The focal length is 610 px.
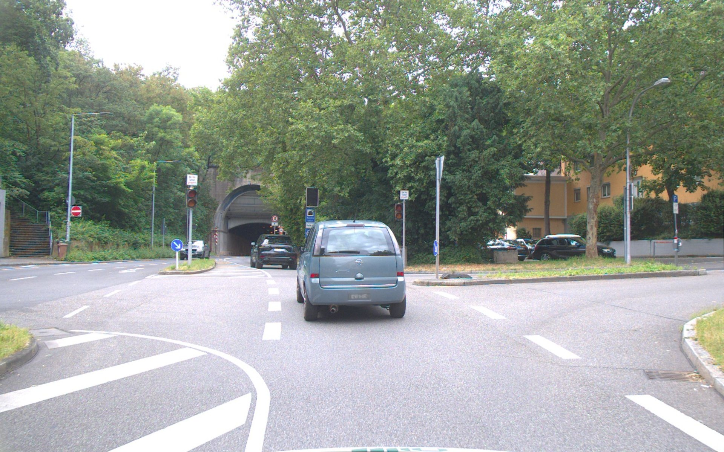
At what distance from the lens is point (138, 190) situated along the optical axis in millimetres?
49152

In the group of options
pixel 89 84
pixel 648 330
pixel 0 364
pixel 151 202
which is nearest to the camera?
pixel 0 364

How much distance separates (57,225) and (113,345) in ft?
120

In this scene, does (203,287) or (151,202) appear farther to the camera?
(151,202)

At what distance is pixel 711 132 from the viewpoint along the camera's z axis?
26.4m

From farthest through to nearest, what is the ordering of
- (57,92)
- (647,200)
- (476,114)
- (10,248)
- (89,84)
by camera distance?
(89,84)
(57,92)
(647,200)
(10,248)
(476,114)

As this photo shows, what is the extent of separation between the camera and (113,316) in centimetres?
1092

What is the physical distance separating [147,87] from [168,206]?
12544 millimetres

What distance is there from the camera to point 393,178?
31.0 m

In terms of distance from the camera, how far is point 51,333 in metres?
8.99

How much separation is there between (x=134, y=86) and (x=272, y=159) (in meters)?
28.9

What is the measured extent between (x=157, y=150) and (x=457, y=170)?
4056 cm

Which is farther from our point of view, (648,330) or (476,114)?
(476,114)

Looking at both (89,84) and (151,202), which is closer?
(89,84)

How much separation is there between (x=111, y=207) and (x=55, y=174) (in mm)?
4878

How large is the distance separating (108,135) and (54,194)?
734 centimetres

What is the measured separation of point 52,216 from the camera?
39.6 meters

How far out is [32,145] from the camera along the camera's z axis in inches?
1783

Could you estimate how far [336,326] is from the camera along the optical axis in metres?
9.27

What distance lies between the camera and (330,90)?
2976 cm

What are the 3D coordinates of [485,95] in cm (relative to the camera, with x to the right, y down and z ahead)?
(572, -591, 2978)

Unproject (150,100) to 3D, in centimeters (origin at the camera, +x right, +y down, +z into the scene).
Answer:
(-2250, -1206, 6296)

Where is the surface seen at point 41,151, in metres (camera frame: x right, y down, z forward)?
(-24.49, -5.10, 45.67)
